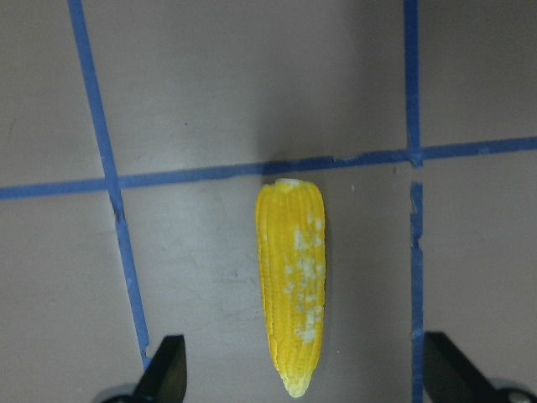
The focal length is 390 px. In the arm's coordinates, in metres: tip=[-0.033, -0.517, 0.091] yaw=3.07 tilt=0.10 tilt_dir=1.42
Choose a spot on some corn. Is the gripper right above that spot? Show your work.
Corn: pixel (289, 210)
Spot straight below the gripper: (290, 251)
Offset right in the picture: about 0.000 m
Offset up in the picture: about 0.029 m
Picture right, in the arm's axes = (cos(yaw), sin(yaw)) = (cos(3.07), sin(3.07)) = (-0.997, 0.072)
Picture up, in the arm's axes = (-sin(yaw), cos(yaw)) = (-0.072, -0.997)
Move = offset right * picture right + offset up * picture up = 0.000 * (-0.997, 0.072) + 0.029 * (-0.072, -0.997) = (-0.002, -0.029) m
Target = tip + move = (-0.033, -0.517) + (-0.002, -0.029) = (-0.035, -0.546) m
Length of the move = sqrt((-0.002)^2 + (-0.029)^2) = 0.029 m
Lined up (within 0.02 m)? 0.029 >= 0.02, so no
